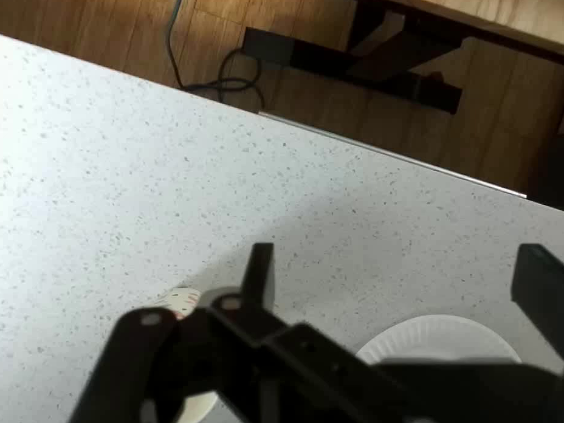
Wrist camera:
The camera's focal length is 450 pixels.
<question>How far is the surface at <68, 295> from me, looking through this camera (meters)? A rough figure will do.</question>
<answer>~0.41 meters</answer>
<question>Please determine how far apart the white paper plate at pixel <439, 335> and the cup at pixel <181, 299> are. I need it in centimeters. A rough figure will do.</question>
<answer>~25 centimeters</answer>
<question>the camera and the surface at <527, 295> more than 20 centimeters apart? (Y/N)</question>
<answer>N</answer>
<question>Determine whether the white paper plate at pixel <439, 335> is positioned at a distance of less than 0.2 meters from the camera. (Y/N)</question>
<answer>N</answer>
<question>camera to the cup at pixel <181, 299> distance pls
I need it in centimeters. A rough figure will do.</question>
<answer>~37 centimeters</answer>
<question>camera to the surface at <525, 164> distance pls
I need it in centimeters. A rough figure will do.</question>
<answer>~137 centimeters</answer>
